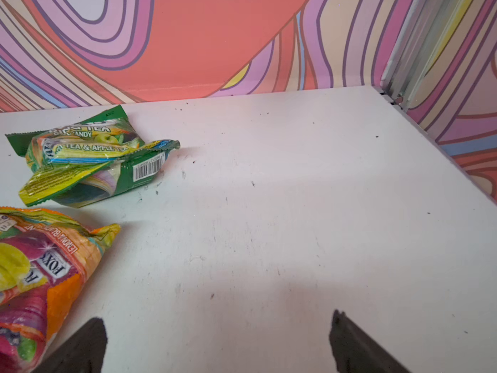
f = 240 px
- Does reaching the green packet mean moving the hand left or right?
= left
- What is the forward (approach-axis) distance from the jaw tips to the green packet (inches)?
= 4.7
